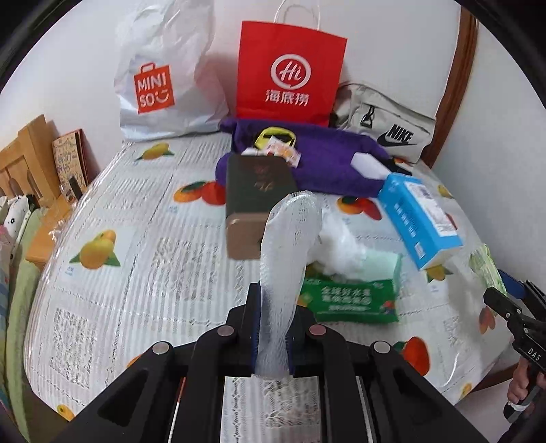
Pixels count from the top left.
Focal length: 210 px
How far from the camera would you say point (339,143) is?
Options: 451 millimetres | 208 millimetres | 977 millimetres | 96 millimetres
451 millimetres
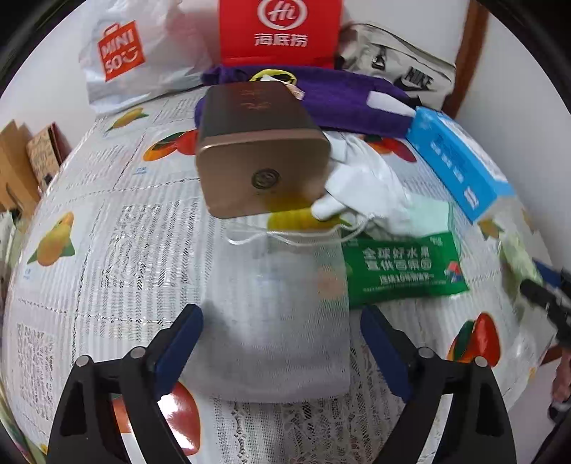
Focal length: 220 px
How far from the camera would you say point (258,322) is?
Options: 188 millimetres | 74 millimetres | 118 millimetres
118 millimetres
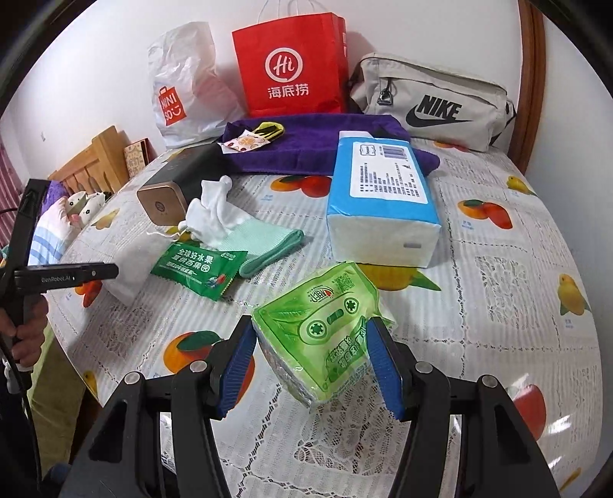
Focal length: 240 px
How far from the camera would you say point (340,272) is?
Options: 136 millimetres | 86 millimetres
136 millimetres
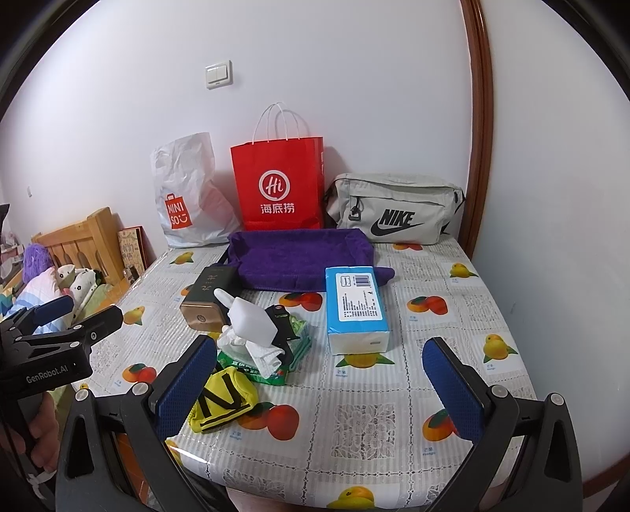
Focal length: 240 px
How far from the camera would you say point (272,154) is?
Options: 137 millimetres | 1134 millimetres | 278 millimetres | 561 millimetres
561 millimetres
